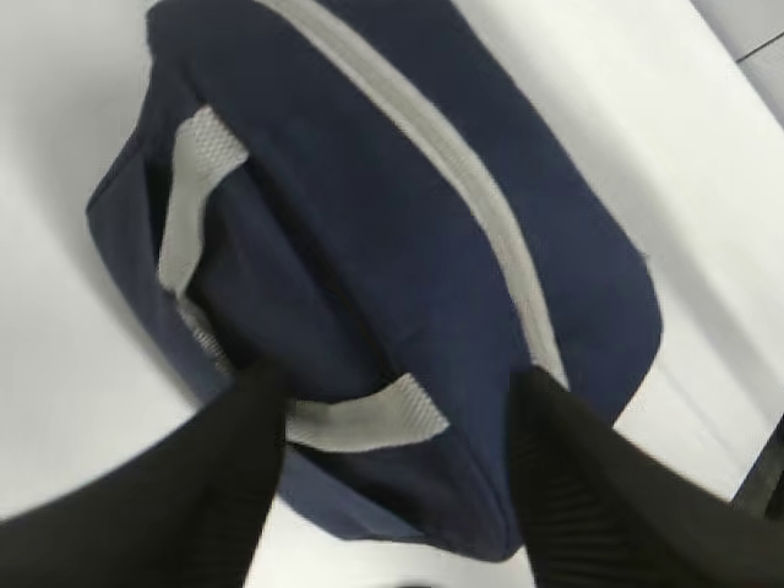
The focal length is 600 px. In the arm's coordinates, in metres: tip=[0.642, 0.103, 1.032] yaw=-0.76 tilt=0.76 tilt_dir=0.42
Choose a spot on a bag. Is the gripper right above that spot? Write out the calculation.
Bag: at (369, 221)
Where the gripper would land: (242, 462)
Error right in the image ≈ 0.005 m
Error up in the image ≈ 0.064 m
Image right, in the arm's axes = (cos(yaw), sin(yaw)) = (cos(-0.76), sin(-0.76)) = (0.725, -0.689)
Image up, in the arm's axes = (-sin(yaw), cos(yaw)) = (0.689, 0.725)
Move = error right · image right + error up · image up = 0.005 · (0.725, -0.689) + 0.064 · (0.689, 0.725) = (0.048, 0.043) m
New position = tip + move = (0.642, 0.103) + (0.048, 0.043) = (0.690, 0.146) m
Distance to move = √(0.048² + 0.043²) = 0.064 m
Lined up (within 0.02 m)? 0.064 ≥ 0.02, so no
